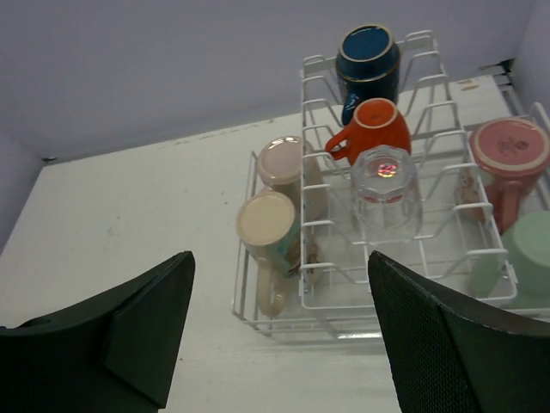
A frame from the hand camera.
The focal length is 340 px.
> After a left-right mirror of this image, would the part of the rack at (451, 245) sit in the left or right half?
Left.
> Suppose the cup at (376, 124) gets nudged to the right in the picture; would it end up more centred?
No.
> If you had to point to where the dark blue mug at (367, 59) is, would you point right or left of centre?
Right.
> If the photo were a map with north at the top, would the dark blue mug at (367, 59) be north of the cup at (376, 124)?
Yes.
